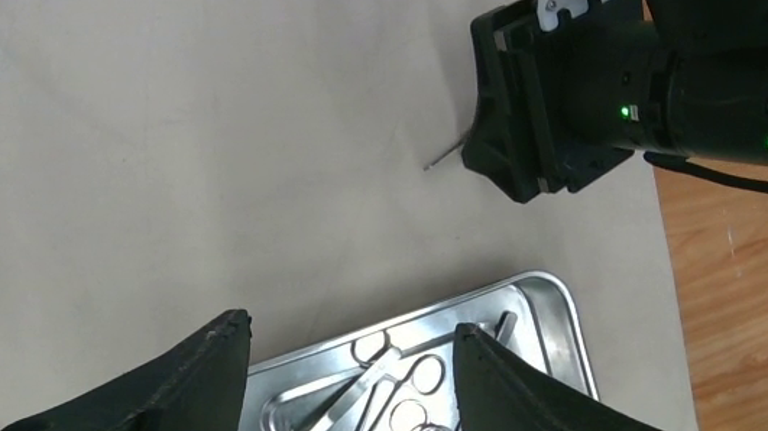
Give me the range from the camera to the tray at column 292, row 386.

~0.358 m.

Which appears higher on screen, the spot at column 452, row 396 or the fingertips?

The fingertips.

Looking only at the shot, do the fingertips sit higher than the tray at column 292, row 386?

Yes.

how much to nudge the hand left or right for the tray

Left: 0.038 m.

